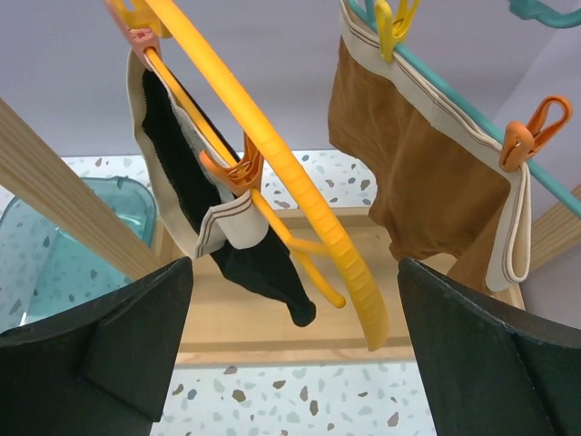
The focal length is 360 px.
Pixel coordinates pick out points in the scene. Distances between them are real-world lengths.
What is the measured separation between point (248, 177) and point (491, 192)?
18.3 centimetres

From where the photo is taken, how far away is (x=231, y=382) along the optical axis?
1.769ft

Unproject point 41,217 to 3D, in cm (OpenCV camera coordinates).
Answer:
(-47.2, -1.1, 64.9)

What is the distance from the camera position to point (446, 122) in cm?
26.2

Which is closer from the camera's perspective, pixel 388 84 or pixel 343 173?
pixel 388 84

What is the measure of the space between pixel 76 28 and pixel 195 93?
170 millimetres

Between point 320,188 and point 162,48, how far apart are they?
0.340 meters

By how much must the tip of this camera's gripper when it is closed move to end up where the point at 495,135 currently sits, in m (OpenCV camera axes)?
(0.127, -0.074, 0.076)

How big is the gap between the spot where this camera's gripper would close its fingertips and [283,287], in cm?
15.5

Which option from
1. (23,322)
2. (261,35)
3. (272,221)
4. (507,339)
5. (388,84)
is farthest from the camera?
(23,322)

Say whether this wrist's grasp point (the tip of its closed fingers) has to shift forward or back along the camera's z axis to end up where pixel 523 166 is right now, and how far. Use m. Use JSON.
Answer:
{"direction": "forward", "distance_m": 0.065}

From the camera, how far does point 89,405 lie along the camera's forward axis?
0.077m

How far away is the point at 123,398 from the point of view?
9.2cm

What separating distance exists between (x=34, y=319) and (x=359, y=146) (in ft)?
1.921

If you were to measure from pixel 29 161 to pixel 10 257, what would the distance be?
480 mm

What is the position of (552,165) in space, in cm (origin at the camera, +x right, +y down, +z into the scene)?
(34.4, -7.8, 47.6)

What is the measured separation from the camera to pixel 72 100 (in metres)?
0.576

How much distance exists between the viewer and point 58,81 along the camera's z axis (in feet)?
1.770

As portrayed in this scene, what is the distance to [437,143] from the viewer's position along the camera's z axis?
0.288 metres

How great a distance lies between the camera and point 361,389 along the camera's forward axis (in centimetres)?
53.2

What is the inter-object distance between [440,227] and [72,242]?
0.618 meters

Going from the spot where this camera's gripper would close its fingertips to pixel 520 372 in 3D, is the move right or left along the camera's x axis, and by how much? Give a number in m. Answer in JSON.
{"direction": "right", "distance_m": 0.044}

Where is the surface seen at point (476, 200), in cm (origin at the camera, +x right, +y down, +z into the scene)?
(14.3, -1.9, 28.5)

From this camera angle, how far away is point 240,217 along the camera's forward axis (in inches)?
8.96

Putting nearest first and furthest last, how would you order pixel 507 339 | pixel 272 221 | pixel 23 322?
pixel 507 339 < pixel 272 221 < pixel 23 322

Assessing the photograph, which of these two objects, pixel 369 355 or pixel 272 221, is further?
pixel 369 355

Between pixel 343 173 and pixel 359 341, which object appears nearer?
pixel 359 341
